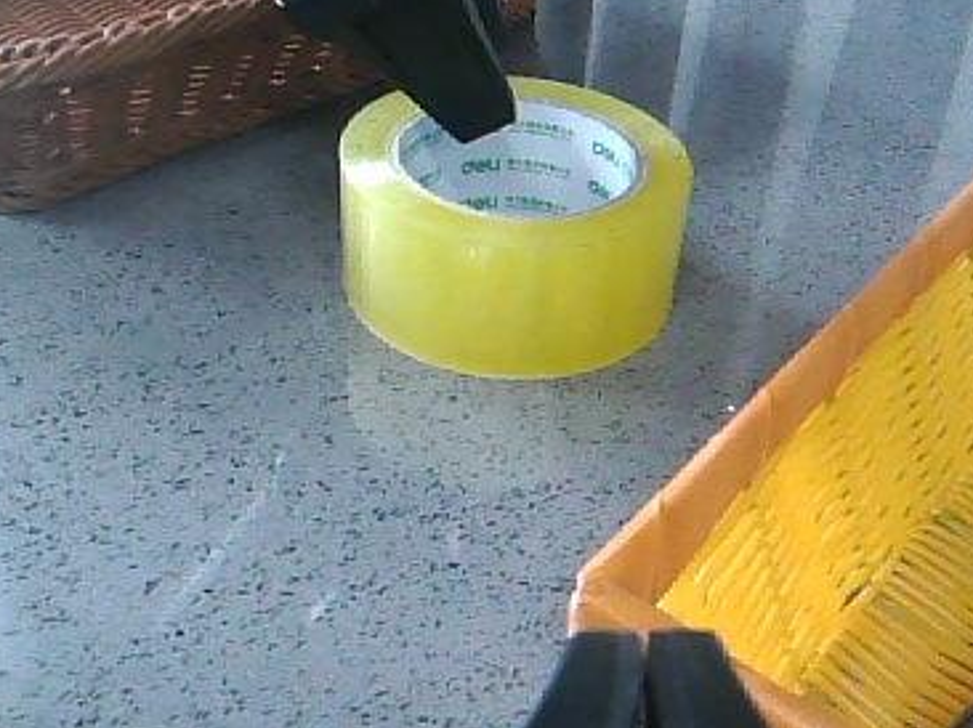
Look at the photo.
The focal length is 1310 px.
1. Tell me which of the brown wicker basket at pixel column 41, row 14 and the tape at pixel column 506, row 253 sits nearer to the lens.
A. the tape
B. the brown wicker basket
A
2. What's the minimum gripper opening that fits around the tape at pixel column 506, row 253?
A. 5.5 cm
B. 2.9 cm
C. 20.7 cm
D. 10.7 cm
D
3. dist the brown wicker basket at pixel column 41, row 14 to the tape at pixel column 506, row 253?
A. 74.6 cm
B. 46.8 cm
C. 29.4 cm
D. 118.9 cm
C
